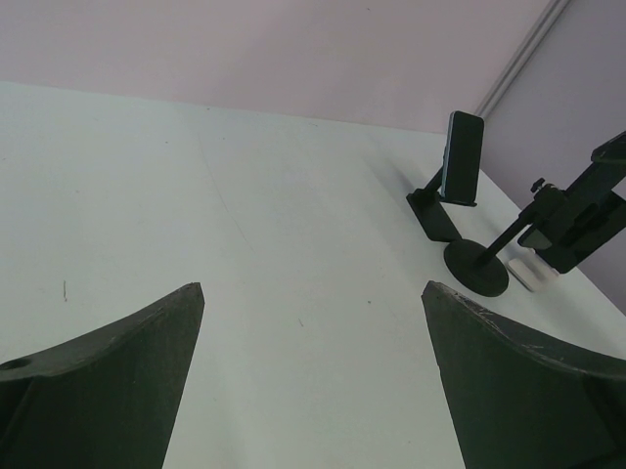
The phone appears at a camera distance of 62.4 cm.
